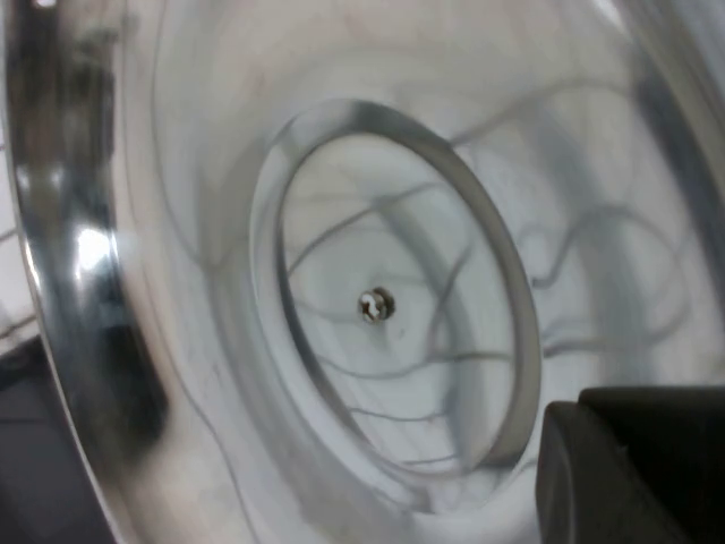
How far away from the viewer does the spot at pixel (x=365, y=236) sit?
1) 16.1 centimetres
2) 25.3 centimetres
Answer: 1
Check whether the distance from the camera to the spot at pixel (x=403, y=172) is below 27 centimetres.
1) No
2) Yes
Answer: 2
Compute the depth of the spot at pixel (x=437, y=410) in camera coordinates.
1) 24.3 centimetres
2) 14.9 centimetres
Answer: 2
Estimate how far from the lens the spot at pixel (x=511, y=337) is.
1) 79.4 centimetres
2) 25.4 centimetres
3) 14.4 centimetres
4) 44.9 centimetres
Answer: 3
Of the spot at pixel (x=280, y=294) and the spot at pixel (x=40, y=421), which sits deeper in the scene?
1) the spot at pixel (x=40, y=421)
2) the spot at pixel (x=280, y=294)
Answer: 1
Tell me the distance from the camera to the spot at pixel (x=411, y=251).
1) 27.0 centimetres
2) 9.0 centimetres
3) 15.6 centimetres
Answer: 3
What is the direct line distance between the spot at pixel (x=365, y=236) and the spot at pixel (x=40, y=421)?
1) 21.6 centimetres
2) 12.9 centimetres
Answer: 1
